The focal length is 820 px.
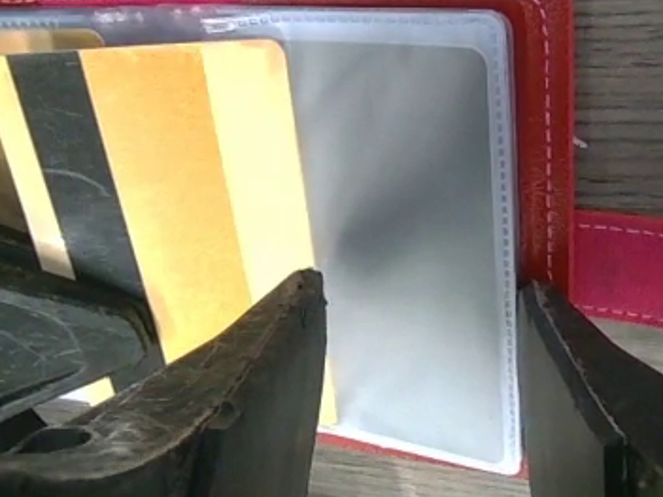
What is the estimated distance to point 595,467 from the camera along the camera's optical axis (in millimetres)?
76

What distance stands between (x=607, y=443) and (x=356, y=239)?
0.08m

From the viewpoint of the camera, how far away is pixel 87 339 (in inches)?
6.75

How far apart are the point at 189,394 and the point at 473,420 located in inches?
3.16

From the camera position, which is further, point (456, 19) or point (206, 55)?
point (206, 55)

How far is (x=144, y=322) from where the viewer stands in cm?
17.7

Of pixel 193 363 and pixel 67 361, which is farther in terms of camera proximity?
pixel 67 361

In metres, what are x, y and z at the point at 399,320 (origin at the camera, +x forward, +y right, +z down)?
(0.155, 0.013, 0.013)

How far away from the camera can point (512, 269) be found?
0.14 meters

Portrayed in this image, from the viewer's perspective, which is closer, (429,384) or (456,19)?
(456,19)

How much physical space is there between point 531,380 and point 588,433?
0.04 meters

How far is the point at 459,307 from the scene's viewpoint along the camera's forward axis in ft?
0.48

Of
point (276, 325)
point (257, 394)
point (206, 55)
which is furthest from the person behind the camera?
point (206, 55)

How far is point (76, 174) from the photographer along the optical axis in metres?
0.16

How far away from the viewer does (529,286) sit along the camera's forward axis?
136 millimetres

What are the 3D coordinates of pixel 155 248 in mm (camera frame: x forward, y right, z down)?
(168, -34, 0)

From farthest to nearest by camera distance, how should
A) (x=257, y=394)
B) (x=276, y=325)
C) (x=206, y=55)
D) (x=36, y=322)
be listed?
(x=36, y=322)
(x=206, y=55)
(x=276, y=325)
(x=257, y=394)

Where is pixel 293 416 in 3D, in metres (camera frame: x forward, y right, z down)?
(0.119, -0.005, 0.024)

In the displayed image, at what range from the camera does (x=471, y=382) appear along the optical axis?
0.15 meters

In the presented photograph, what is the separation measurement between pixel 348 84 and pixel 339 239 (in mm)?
30

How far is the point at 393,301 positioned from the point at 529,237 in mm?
29

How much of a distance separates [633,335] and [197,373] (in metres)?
0.09

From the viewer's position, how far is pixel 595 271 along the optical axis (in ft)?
0.46
